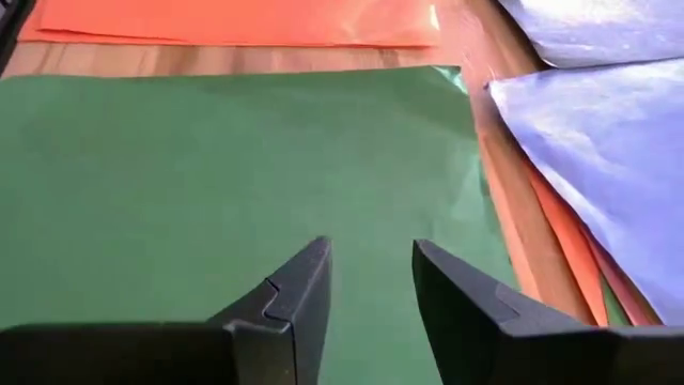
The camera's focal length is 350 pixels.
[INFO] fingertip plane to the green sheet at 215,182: 9.4cm
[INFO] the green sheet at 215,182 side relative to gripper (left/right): left
